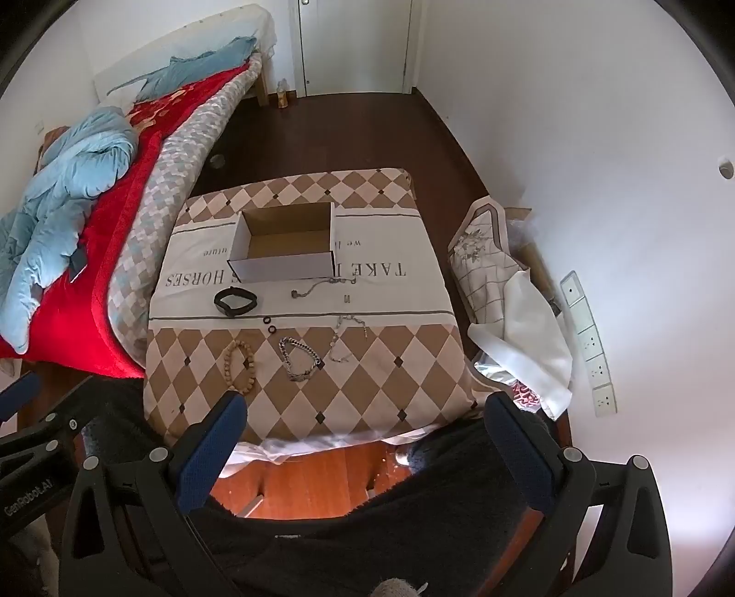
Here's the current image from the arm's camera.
farther of the surface at column 553, row 252 and the surface at column 188, row 421 - the surface at column 553, row 252
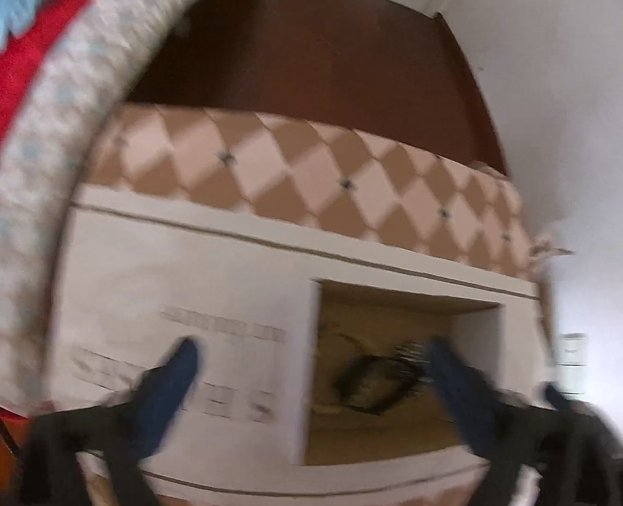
farther of the surface at column 424, row 397 and the surface at column 432, row 127 - the surface at column 432, row 127
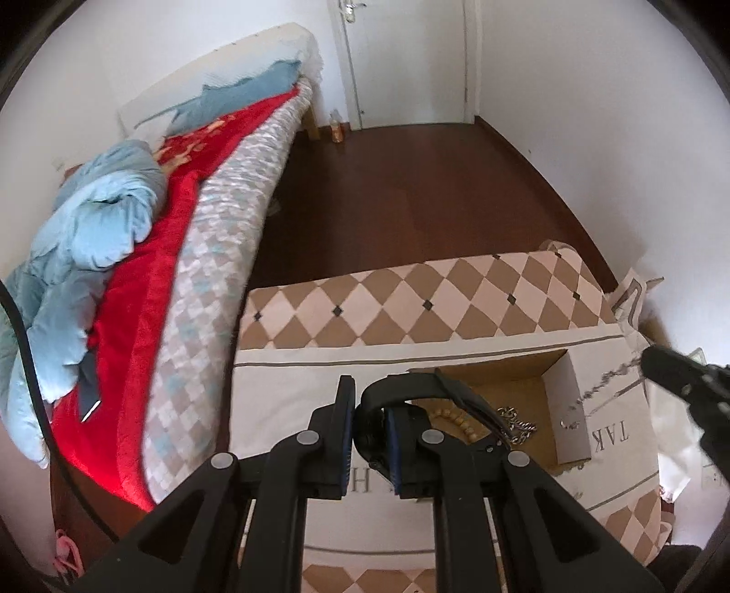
farther of the surface at column 445, row 350 and the surface at column 263, row 98 - the surface at column 263, row 98
